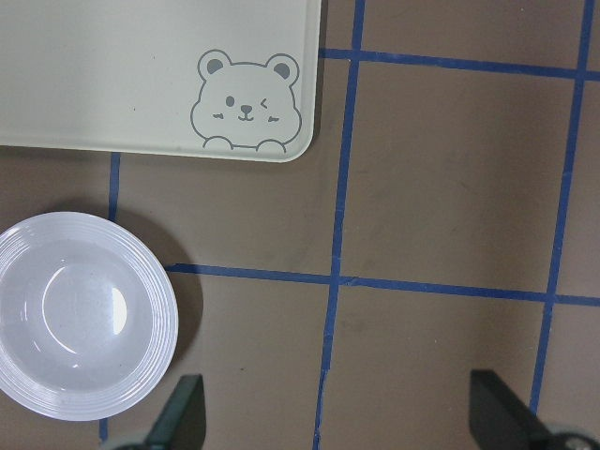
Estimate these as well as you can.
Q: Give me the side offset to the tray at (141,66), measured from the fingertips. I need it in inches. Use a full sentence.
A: The side-to-side move that centers the gripper on the tray at (141,66) is 7.0 inches left.
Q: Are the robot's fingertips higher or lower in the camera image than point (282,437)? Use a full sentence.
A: In the camera image, the robot's fingertips appear higher than point (282,437).
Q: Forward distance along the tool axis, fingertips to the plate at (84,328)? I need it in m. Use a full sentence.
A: The remaining forward travel before the fingers are even with the plate at (84,328) is 0.306 meters.
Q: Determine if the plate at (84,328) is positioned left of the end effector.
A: yes
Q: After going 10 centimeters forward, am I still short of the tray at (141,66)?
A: yes
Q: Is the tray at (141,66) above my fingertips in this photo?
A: Yes.
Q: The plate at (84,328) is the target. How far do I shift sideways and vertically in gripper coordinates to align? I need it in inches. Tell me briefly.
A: Move 9.8 inches left and 3.5 inches down.
